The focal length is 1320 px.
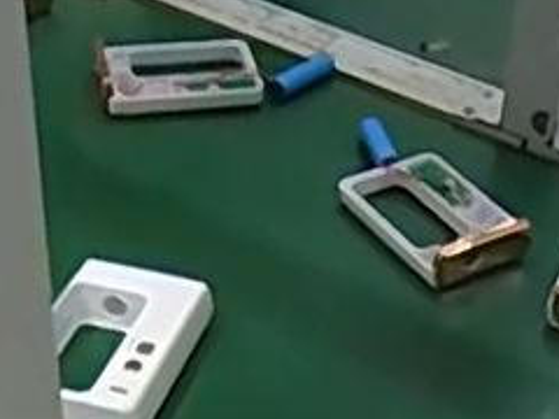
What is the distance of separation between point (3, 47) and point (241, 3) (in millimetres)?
587

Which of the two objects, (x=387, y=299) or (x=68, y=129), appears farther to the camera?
(x=68, y=129)

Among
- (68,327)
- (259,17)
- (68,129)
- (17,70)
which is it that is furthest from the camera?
(259,17)

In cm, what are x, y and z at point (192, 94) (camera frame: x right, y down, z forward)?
(-5.4, -7.2, 83.5)

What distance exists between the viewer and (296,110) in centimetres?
84.4

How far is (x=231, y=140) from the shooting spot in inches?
32.07

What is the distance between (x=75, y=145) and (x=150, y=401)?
25.1cm

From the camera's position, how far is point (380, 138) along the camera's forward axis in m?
0.795

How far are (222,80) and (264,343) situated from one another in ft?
0.798

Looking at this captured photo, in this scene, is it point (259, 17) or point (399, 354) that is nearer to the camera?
point (399, 354)

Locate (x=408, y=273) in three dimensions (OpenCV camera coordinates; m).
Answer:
(0.069, 0.034, 0.703)

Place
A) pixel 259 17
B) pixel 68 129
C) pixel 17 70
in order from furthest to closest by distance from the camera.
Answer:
1. pixel 259 17
2. pixel 68 129
3. pixel 17 70

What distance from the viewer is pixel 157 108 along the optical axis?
2.722 ft

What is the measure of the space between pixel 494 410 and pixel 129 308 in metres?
0.186

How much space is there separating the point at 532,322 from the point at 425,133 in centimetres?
17.8

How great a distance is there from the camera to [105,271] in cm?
64.3

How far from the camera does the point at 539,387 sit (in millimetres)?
652

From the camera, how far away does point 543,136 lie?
79.9 centimetres

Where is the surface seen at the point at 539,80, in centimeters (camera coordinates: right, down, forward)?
(15.6, -7.8, 78.3)

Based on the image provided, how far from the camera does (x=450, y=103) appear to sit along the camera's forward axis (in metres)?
0.843

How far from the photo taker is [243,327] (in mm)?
659

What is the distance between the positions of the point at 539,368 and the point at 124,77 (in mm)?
336
